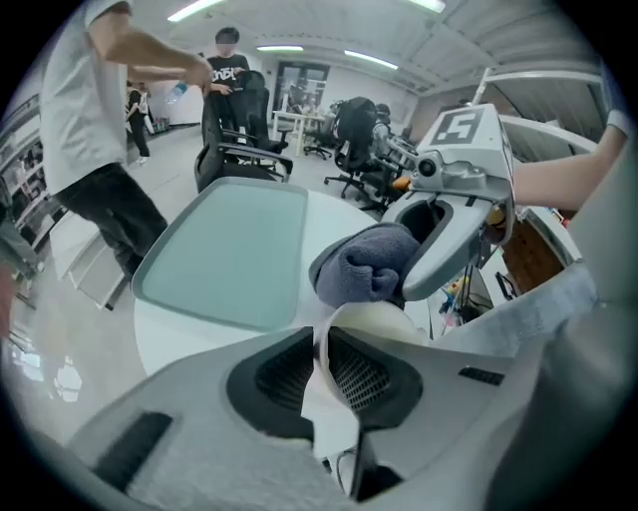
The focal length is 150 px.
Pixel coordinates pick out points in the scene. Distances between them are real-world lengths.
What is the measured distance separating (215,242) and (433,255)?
0.904 ft

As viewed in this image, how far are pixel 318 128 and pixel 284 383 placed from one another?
3290mm

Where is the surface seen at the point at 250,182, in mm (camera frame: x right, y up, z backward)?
(-175, 186, -346)

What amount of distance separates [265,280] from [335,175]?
2.35 m

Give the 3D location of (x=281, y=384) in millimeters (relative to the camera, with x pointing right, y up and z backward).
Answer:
(-19, -66, -61)

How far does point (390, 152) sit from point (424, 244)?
3.26 metres

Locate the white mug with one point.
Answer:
(384, 318)

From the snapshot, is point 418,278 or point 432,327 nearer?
point 418,278

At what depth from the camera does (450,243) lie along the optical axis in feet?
0.26

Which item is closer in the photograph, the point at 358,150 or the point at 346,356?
the point at 346,356

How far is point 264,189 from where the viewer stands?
1.139ft

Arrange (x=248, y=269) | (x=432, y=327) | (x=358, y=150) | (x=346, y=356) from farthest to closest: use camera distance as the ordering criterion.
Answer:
(x=358, y=150)
(x=432, y=327)
(x=248, y=269)
(x=346, y=356)

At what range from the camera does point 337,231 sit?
302 mm

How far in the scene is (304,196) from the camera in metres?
0.36

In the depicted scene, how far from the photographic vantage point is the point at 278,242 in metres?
0.25

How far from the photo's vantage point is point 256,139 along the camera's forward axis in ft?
3.57

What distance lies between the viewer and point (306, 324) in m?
0.17

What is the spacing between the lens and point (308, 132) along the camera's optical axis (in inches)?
93.31
